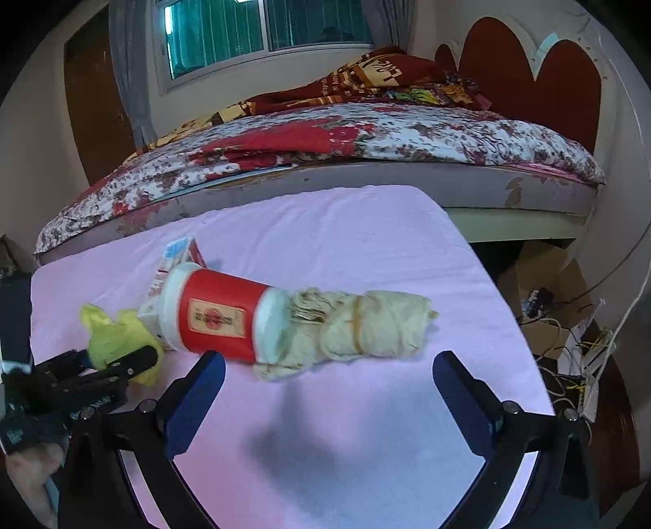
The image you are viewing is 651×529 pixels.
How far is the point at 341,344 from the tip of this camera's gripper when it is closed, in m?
0.024

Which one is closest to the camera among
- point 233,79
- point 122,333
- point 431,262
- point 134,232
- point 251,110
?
point 122,333

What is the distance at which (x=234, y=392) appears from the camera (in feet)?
0.528

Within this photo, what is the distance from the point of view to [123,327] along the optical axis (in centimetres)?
15.5

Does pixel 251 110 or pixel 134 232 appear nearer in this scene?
pixel 134 232

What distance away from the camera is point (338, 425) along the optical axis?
13.8cm

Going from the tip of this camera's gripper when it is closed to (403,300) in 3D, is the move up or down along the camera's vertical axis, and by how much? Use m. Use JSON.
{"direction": "up", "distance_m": 0.024}

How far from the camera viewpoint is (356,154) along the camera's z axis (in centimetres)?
37.1

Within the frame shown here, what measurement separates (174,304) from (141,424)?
0.109 m

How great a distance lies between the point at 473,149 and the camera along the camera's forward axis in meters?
0.367

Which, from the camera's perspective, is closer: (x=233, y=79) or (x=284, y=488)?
(x=284, y=488)

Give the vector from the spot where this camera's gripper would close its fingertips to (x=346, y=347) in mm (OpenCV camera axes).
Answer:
(10, 5, 22)

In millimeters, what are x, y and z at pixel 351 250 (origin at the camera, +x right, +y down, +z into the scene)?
(25, -32, 261)

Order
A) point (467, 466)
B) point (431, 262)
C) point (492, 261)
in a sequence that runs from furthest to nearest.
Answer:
point (492, 261), point (431, 262), point (467, 466)

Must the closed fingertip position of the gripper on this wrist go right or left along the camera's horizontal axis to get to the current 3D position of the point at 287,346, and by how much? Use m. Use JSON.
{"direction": "left", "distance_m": 0.028}

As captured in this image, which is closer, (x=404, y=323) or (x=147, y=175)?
(x=404, y=323)

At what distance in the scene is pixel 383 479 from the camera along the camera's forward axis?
108 mm

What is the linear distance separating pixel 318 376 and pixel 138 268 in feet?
1.032

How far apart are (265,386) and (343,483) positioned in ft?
0.284

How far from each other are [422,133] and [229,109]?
1037mm

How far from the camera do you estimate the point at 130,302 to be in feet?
0.795

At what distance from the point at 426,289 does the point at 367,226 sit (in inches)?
4.53

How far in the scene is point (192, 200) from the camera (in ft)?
1.329

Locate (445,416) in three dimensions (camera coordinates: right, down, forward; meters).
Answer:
(0.076, 0.088, 0.130)

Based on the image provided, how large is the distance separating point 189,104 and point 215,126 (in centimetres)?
87.5

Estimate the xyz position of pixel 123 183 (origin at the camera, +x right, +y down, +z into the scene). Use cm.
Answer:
(-45.6, -21.7, 38.6)

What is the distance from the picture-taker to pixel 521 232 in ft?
1.670
